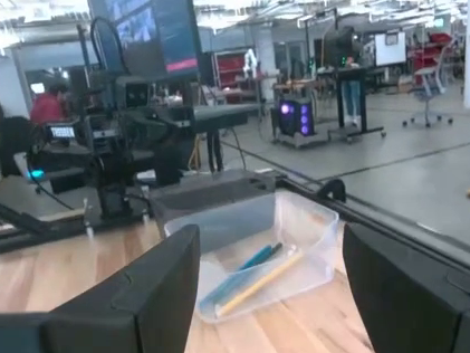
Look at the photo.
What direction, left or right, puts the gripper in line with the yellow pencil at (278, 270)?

right

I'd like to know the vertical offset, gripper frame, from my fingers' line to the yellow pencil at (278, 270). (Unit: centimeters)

down: 18.9 cm

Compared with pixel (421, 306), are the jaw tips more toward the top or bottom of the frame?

top

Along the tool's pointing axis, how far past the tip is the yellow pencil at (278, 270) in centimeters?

~24.9 cm

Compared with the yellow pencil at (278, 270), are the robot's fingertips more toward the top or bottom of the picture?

top

